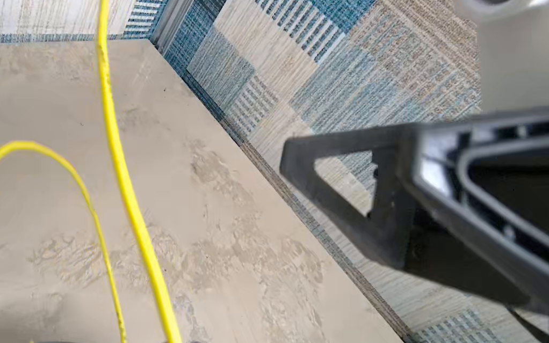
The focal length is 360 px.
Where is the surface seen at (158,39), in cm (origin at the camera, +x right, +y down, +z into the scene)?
(-25.2, -26.8, 73.6)

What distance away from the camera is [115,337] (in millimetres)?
330

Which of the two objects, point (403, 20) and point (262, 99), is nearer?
point (403, 20)

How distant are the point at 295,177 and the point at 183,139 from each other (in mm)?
456

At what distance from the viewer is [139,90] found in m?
0.58

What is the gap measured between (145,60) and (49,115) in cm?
26.5

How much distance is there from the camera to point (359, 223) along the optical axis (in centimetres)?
17.6

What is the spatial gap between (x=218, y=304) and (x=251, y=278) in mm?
73

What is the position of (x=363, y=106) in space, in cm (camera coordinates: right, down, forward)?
(13.4, -10.0, 63.5)

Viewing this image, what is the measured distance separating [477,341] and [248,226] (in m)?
0.40

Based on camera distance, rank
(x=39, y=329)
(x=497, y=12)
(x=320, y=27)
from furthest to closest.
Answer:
(x=320, y=27)
(x=39, y=329)
(x=497, y=12)

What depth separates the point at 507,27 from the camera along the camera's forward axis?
0.17 metres

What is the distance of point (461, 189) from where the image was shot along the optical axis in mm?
110

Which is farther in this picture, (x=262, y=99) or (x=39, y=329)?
(x=262, y=99)

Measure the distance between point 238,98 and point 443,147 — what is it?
647 mm

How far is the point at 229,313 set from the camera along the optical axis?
44.4cm

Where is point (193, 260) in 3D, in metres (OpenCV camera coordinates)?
(-0.107, 0.105, 0.452)

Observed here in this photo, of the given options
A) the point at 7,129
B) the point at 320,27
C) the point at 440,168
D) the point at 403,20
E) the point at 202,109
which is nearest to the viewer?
the point at 440,168

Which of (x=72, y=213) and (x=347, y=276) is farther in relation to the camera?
(x=347, y=276)

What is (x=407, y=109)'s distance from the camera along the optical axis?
0.61 meters

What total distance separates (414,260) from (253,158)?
0.58m

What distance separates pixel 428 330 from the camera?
2.287ft

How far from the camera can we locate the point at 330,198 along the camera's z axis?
167mm
